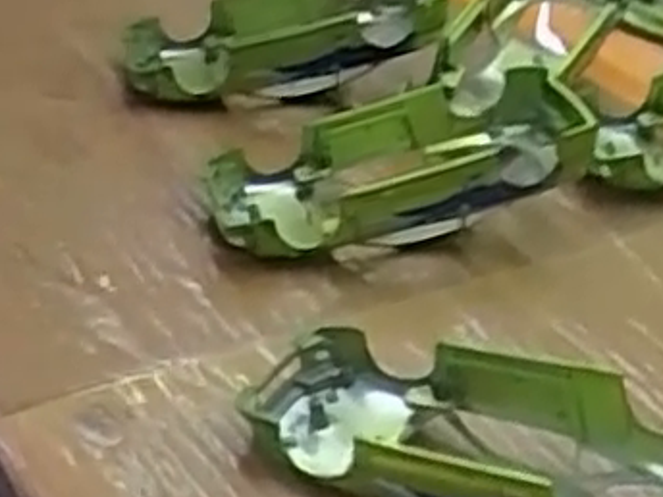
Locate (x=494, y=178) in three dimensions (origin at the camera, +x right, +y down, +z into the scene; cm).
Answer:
(5.3, -2.3, 43.8)

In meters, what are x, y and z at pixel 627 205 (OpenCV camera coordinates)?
(0.110, -0.016, 0.502)

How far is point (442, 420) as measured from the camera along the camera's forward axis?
1.224ft

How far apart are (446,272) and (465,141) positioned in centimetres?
6.0

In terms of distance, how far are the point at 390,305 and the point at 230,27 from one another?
0.625ft

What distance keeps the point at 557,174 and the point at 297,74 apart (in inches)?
5.05

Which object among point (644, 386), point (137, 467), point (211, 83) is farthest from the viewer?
point (211, 83)

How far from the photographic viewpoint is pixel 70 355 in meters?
0.386

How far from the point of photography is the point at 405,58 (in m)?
0.539

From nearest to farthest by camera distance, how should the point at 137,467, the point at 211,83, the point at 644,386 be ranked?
the point at 137,467 → the point at 644,386 → the point at 211,83

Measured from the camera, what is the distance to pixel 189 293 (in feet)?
1.389

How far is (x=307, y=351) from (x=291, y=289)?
0.188ft

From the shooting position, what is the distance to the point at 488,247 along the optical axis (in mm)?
464

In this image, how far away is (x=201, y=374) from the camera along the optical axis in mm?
385

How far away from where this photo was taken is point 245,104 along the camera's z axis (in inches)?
20.85

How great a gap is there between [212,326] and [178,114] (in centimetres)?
13.8

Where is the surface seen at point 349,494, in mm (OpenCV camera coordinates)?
(5, 67, 348)

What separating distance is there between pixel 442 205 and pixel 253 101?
0.398ft

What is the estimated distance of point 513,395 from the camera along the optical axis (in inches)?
14.40

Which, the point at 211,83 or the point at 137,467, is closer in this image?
the point at 137,467

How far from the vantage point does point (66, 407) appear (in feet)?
1.189

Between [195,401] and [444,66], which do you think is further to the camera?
[444,66]
